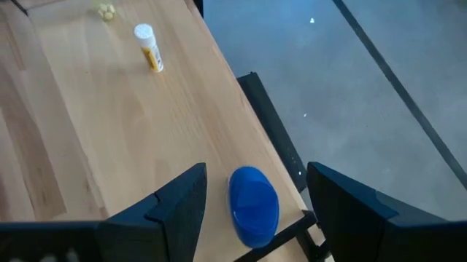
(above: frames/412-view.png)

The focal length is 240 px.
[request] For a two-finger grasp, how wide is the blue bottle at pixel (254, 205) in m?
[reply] 0.04 m
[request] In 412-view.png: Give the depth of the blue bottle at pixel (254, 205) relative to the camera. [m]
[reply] 0.19 m
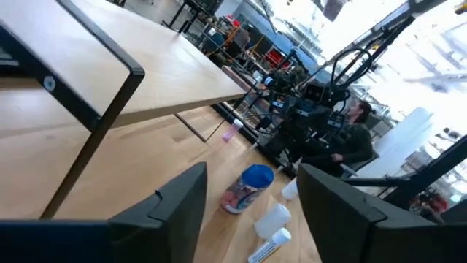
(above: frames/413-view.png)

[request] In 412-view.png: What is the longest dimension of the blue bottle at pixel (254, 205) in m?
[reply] 0.07 m
